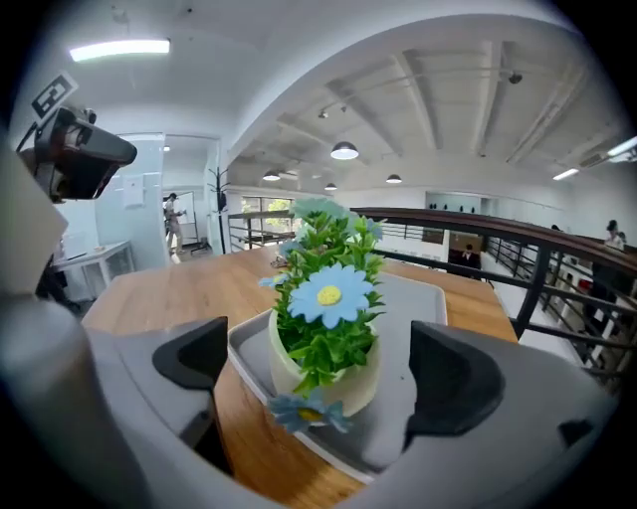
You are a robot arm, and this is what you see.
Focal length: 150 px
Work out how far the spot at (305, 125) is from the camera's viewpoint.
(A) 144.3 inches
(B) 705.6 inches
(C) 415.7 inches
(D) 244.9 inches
A
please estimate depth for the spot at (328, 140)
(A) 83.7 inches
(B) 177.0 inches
B
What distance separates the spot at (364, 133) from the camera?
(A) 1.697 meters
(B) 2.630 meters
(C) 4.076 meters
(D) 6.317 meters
C
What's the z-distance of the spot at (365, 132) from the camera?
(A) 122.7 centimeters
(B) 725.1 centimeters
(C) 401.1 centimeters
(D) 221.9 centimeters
C
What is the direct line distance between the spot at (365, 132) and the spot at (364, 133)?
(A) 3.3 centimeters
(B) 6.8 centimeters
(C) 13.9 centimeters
B
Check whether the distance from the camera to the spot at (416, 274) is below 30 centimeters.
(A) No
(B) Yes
A
